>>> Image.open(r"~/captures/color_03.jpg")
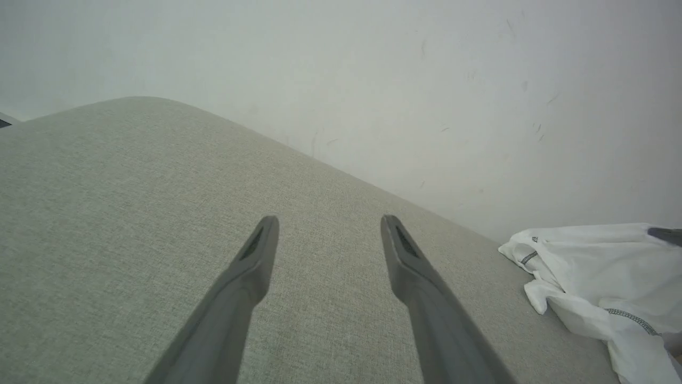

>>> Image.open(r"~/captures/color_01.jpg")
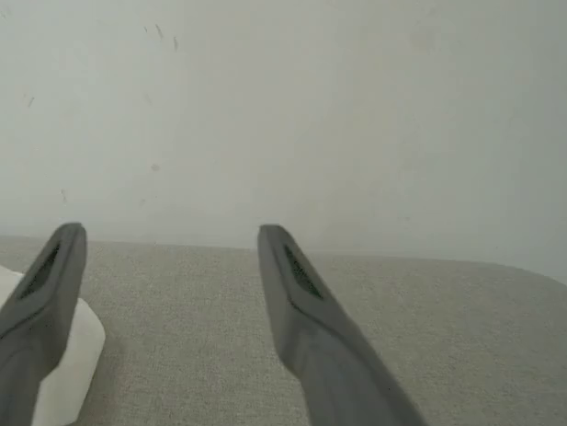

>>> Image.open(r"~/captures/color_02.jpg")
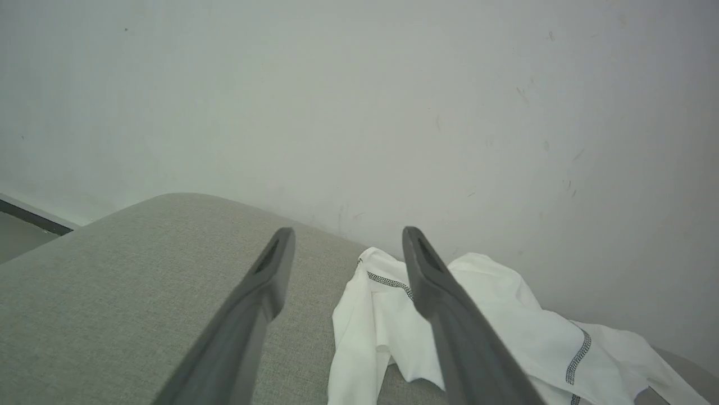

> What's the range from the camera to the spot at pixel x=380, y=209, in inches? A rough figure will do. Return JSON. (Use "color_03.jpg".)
{"value_in": 14}
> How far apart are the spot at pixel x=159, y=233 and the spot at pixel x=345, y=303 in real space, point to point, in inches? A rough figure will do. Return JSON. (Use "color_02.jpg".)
{"value_in": 10}
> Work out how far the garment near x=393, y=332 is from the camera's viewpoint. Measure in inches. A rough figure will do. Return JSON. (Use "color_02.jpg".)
{"value_in": 11}
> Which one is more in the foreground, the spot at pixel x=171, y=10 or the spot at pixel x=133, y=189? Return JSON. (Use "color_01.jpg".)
{"value": "spot at pixel x=171, y=10"}
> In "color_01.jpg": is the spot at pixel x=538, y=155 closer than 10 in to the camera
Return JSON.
{"value": false}
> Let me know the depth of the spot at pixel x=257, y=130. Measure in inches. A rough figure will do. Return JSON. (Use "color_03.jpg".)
{"value_in": 23}
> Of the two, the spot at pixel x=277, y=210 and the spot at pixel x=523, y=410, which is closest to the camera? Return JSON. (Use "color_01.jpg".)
{"value": "spot at pixel x=523, y=410"}
